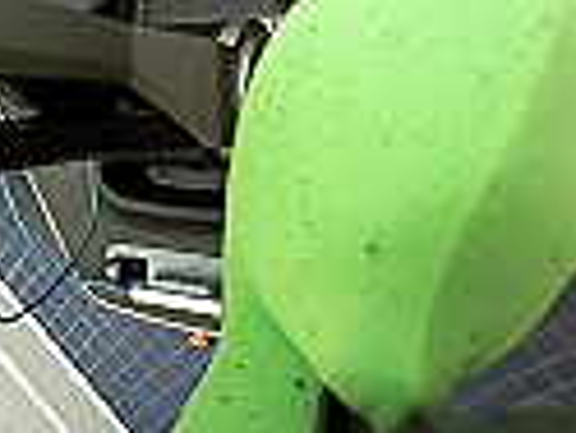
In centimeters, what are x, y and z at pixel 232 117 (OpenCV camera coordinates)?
(-4.2, -7.6, 31.1)

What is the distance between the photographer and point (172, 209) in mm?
410

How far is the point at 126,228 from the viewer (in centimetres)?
46.9

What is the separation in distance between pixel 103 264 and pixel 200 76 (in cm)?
31.2

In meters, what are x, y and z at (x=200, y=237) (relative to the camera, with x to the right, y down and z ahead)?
(-0.095, 0.023, 0.437)

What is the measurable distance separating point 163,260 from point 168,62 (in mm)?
258

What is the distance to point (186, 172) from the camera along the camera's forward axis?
0.468 meters

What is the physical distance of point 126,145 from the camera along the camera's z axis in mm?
262

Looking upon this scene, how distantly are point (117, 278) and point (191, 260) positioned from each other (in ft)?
0.347

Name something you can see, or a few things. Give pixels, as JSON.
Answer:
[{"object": "sponge", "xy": [412, 195]}]

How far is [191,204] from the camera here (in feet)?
1.361

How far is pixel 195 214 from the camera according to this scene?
1.316 feet

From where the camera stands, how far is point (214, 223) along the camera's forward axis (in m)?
0.429

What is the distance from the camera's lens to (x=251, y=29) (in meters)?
0.321

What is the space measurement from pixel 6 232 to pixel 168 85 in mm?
942
